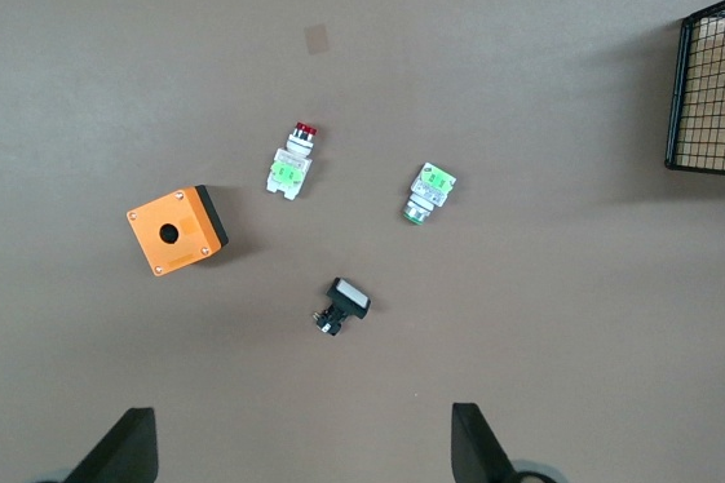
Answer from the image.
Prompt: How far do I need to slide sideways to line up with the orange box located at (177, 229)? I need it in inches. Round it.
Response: left 6 inches

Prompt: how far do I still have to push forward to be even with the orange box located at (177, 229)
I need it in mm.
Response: about 370 millimeters

